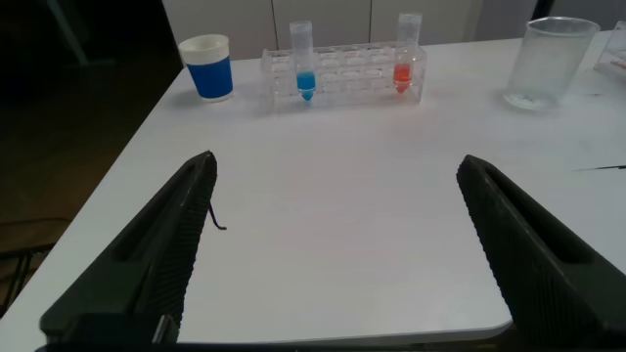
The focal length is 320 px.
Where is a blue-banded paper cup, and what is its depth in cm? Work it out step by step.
Pixel: (202, 49)
Edge pixels: (202, 36), (208, 101)
Size in pixels = √((208 - 202)² + (101 - 36)²) = 65 px
Physical size ≈ 10.5 cm
Depth = focal length · physical size / size in pixels = 320 · 10.5 / 65 = 51.7 cm
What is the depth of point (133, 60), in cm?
297.6
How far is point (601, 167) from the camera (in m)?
0.348
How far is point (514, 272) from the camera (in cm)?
8.2
